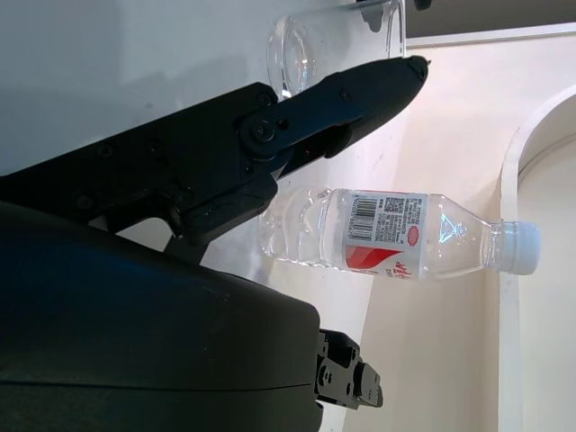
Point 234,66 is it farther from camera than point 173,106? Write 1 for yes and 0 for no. 1
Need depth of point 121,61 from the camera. 13.7 centimeters
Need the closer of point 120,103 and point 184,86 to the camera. point 120,103
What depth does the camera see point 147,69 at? 14.8 centimeters
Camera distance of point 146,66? 14.8 centimeters
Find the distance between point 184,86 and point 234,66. 4.6 centimeters
